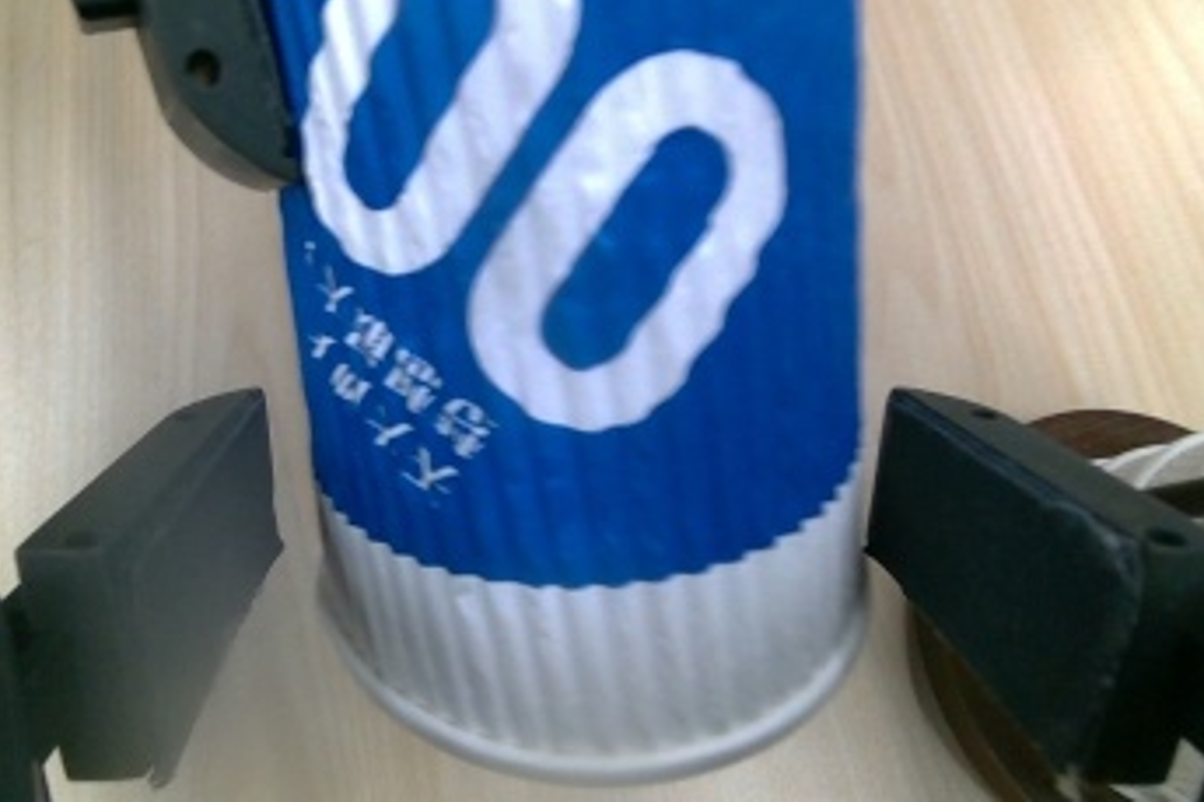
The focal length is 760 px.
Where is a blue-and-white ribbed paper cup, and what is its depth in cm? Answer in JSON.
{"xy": [568, 215], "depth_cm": 5.5}
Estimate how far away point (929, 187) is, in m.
0.222
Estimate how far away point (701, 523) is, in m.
0.070
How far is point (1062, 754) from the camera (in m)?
0.065
